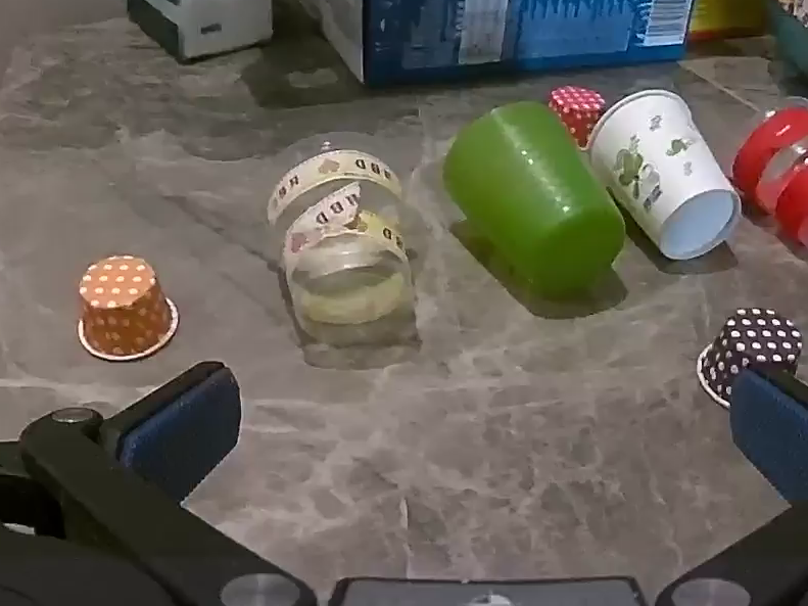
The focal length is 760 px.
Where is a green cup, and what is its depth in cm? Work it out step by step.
Pixel: (520, 177)
Opposite edges: (477, 119), (594, 281)
Size in the image = sqrt((594 - 477)^2 + (281 - 119)^2) = 200 px
Physical size: about 9.9 cm
Distance = focal length * physical size / size in the image = 760 * 9.9 / 200 = 37.6 cm
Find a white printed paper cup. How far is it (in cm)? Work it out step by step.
Pixel: (650, 154)
Opposite edges: (620, 101), (705, 253)
Size in the image = sqrt((705 - 620)^2 + (253 - 101)^2) = 174 px
Physical size: about 9.6 cm
Distance = focal length * physical size / size in the image = 760 * 9.6 / 174 = 41.9 cm
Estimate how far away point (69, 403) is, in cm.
28.1
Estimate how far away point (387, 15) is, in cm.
52.7
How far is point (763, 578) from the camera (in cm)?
5.9
